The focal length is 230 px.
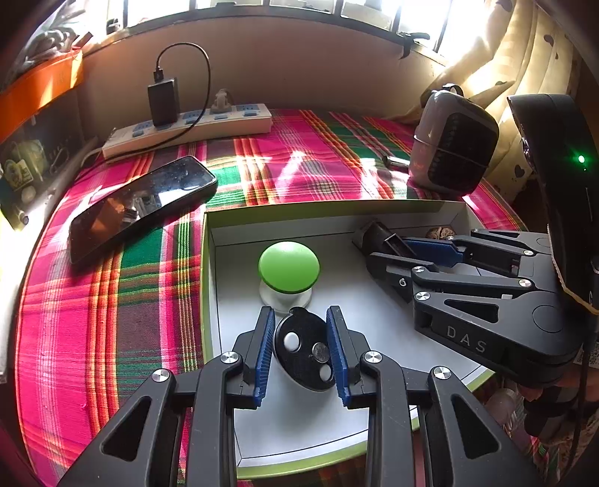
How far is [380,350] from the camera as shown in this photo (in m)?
0.13

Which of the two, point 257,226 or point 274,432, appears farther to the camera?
point 257,226

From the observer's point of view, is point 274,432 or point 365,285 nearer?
point 274,432

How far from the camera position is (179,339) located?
0.399 feet

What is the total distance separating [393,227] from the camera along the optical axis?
0.19 metres

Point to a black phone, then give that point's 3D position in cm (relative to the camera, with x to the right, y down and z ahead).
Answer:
(139,206), at (-14.3, -4.3, 16.7)

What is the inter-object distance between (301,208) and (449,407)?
5.48 inches

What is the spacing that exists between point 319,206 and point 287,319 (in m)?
0.08

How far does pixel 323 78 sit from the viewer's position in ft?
1.21

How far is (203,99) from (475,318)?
0.50m

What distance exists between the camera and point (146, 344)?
0.376 ft

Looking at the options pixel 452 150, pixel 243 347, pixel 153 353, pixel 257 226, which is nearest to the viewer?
pixel 243 347

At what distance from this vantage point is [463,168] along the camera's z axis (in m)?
0.22

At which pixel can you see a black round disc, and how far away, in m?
(300, 360), 0.101 m

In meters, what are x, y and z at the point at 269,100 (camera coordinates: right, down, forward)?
(-0.061, -0.309, 0.386)

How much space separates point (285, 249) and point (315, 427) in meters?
0.10

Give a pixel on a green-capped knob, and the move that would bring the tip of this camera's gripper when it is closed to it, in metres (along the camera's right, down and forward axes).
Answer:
(288,266), offset (-0.006, -0.028, -0.006)

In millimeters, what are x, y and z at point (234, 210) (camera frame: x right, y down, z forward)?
(-41, -28, 142)

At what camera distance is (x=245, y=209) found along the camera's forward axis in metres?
0.14

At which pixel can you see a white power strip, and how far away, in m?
[195,129], 0.254 m

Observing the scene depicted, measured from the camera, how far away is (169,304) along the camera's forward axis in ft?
0.44
